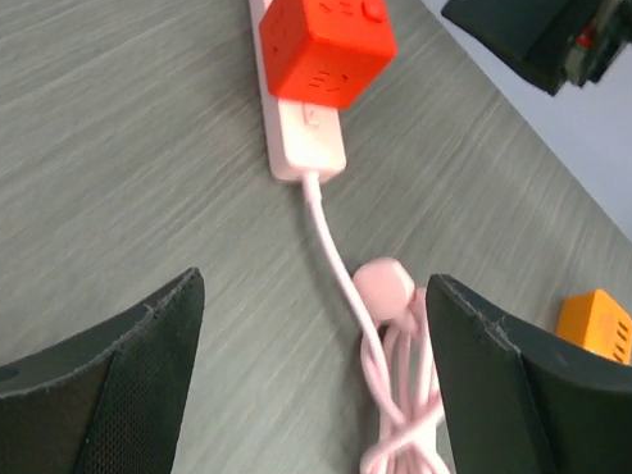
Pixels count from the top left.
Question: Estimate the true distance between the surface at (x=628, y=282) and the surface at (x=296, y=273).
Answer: Approx. 36.3 centimeters

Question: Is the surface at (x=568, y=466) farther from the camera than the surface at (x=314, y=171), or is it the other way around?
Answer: The surface at (x=314, y=171)

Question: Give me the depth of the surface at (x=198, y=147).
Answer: Approx. 30.4 centimeters

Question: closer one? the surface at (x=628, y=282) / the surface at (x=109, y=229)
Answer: The surface at (x=109, y=229)

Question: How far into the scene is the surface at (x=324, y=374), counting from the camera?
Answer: Approx. 29.4 centimeters

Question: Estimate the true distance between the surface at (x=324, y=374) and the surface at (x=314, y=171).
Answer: Approx. 12.2 centimeters

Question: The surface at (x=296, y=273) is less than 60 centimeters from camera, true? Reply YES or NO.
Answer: YES

